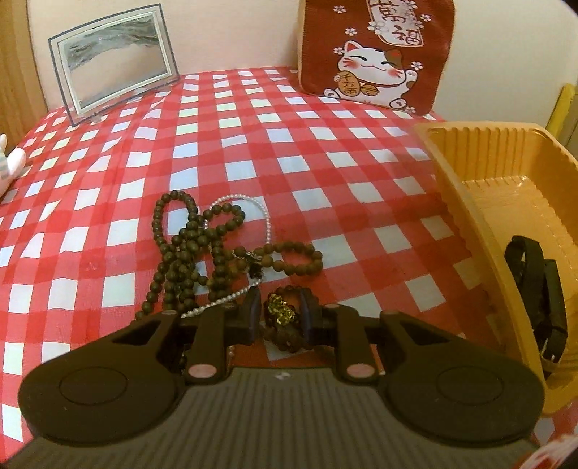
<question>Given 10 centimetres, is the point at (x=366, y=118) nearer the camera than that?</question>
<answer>Nope.</answer>
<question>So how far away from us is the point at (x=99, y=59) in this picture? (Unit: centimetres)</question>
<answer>30.2 centimetres.</answer>
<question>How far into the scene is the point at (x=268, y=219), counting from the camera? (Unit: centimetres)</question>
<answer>21.2 centimetres.</answer>
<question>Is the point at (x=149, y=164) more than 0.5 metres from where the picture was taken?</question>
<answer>Nope.</answer>
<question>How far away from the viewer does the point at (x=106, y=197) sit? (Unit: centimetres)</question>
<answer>22.2 centimetres.</answer>
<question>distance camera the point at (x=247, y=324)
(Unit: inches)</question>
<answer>3.7 inches.</answer>
